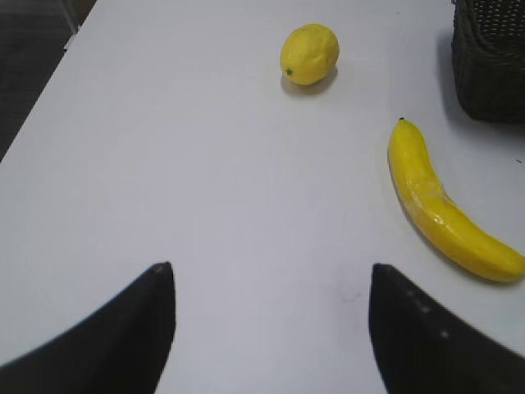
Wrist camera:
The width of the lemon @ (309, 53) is 7 cm.
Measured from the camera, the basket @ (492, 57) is 40 cm away.
